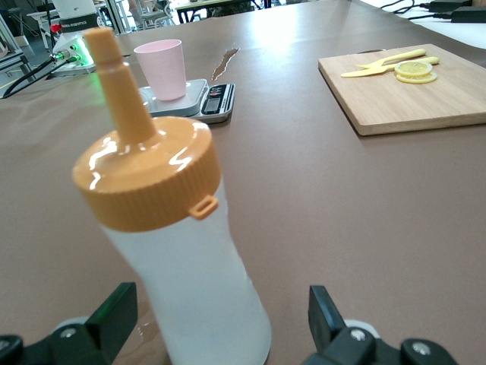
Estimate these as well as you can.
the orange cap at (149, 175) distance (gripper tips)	0.098 m
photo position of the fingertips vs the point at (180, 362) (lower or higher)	higher
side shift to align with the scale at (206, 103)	0.053 m to the left
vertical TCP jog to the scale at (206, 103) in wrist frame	0.160 m up
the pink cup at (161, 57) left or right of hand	left
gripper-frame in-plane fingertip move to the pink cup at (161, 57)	0.115 m to the left and 0.220 m up
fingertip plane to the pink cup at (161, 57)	0.316 m
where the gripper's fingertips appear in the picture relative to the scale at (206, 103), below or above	below
